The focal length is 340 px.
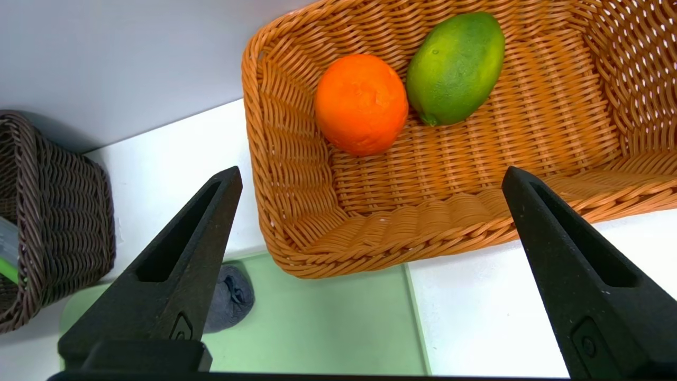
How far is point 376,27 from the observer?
27.0 cm

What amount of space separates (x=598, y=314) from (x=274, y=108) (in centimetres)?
24.5

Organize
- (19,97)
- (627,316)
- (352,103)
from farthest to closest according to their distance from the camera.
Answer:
(19,97), (352,103), (627,316)

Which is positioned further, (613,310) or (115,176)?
(115,176)

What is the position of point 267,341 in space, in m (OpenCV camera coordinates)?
(-0.068, 0.137, 0.314)

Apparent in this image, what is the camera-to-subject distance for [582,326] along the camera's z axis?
7.5 cm

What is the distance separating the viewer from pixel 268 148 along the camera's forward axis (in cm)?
25.3

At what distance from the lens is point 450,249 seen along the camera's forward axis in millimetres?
208

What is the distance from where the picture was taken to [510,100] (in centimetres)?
27.7

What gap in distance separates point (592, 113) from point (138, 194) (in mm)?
444

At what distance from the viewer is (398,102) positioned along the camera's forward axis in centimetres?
24.5

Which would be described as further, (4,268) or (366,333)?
(4,268)

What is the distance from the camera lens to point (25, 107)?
0.311 m

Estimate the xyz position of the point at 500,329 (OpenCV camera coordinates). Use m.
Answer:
(0.123, 0.107, 0.265)

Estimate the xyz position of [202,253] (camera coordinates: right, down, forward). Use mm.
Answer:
(-35, 15, 86)

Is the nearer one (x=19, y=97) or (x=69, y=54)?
(x=69, y=54)

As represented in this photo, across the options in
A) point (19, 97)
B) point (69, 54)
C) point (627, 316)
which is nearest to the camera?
point (627, 316)

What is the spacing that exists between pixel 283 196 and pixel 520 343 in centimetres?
21.2

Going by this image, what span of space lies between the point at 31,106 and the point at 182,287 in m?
0.360

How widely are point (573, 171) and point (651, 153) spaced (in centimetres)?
4.5

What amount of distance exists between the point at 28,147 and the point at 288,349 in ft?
0.956

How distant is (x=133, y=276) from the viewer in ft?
0.242

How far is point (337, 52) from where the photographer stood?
11.29 inches
